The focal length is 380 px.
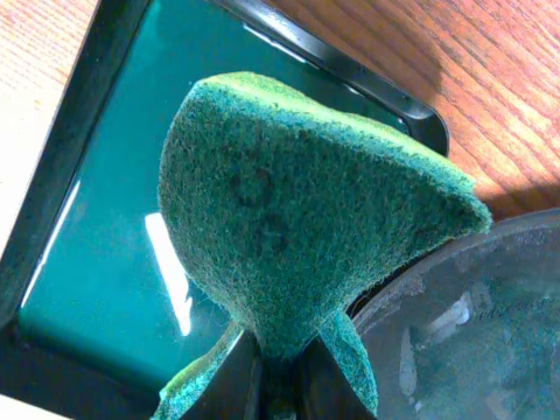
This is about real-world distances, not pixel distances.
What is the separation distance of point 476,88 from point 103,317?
28.9cm

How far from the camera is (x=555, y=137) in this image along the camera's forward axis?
9.69 inches

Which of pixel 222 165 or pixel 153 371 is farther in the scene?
pixel 153 371

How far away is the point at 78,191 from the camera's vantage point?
0.23 metres

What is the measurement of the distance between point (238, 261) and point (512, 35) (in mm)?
241

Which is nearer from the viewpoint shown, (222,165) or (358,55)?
(222,165)

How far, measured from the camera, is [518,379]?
0.30 metres

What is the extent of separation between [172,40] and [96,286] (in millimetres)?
166

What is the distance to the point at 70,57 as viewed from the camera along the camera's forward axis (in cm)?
21.6

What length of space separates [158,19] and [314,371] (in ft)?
0.69

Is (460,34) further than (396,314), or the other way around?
(396,314)

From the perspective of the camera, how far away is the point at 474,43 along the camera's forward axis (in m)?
0.23

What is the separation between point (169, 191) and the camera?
0.266 feet

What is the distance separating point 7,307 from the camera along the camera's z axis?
0.24 metres

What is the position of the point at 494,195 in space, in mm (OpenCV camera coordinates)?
(145, -10, 255)

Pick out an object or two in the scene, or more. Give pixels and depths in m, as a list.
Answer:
- teal-green sponge (300,210): 0.072 m

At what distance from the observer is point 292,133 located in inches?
2.72

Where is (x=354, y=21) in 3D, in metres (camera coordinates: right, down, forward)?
(0.043, -0.109, 0.220)
